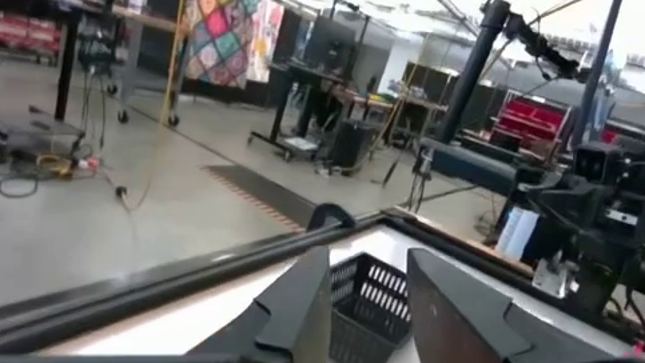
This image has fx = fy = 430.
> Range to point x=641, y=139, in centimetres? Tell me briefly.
The distance between the lens and point x=641, y=139 is 65.0 cm.
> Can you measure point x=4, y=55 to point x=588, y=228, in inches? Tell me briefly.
The actual distance between point x=4, y=55 and point x=588, y=228 is close to 207.1 in.
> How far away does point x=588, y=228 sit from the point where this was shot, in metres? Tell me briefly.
Point x=588, y=228 appears at a camera distance of 0.534 m.
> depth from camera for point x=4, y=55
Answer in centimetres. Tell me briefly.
Along the camera's viewing axis, point x=4, y=55 is 428.7 cm out.
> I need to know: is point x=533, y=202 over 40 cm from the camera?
yes
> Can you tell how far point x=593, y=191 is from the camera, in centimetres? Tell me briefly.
The z-distance from the camera to point x=593, y=191 is 52.9 cm.
